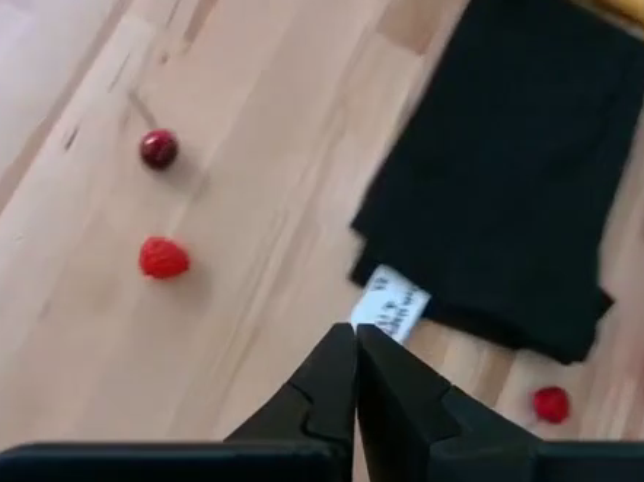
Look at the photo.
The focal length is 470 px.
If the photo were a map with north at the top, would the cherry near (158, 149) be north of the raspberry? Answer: Yes.
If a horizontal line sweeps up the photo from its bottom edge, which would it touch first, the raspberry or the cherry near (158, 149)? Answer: The raspberry.
